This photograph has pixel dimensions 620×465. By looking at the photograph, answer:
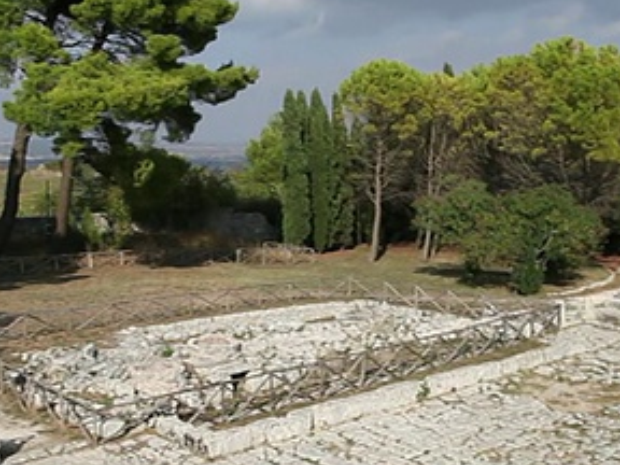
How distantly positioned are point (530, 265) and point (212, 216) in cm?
1611

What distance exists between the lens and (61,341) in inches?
747

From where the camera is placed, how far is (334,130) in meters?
35.4

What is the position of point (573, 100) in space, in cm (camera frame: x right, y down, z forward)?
(887, -444, 2810)

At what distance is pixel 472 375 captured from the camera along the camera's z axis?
16.1 m

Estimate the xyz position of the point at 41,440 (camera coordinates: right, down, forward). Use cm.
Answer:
(-422, 327, 1286)

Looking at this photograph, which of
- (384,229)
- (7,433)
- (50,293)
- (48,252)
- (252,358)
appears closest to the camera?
(7,433)

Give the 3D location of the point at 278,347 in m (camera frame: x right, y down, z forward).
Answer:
(-0.69, 2.55, 18.21)

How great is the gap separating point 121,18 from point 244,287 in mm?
9210

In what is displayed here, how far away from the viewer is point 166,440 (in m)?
12.8

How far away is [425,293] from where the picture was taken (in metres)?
24.3

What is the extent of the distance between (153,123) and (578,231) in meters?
13.6

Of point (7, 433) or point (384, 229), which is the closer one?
point (7, 433)

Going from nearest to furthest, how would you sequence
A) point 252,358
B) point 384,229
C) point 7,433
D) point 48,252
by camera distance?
1. point 7,433
2. point 252,358
3. point 48,252
4. point 384,229

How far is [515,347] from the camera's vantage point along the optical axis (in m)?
18.6

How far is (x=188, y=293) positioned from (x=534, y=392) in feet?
36.7

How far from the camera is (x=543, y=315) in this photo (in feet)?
66.3

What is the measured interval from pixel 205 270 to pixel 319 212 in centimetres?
731

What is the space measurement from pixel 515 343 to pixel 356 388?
5.51 metres

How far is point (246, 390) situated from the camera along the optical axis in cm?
1484

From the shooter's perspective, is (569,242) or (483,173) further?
(483,173)

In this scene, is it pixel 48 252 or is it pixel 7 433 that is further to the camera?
pixel 48 252

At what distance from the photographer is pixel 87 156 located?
2772 cm
